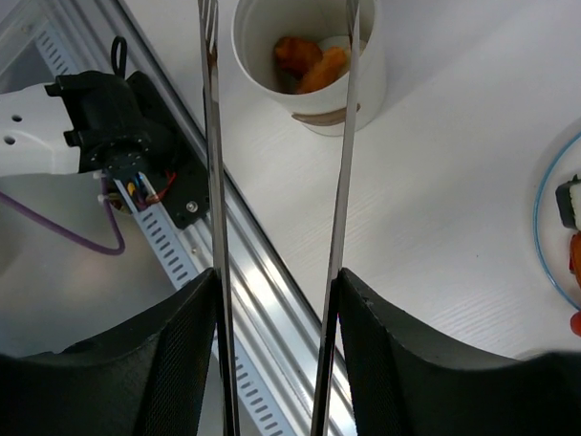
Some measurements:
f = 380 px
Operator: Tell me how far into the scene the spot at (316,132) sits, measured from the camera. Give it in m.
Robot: 0.395 metres
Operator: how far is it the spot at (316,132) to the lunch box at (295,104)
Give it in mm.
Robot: 118 millimetres
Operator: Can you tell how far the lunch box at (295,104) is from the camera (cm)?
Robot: 28.0 centimetres
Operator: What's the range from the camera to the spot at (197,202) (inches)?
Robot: 17.5 inches
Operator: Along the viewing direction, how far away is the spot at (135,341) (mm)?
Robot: 78 millimetres
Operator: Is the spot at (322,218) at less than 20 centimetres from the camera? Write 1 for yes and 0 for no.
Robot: 0
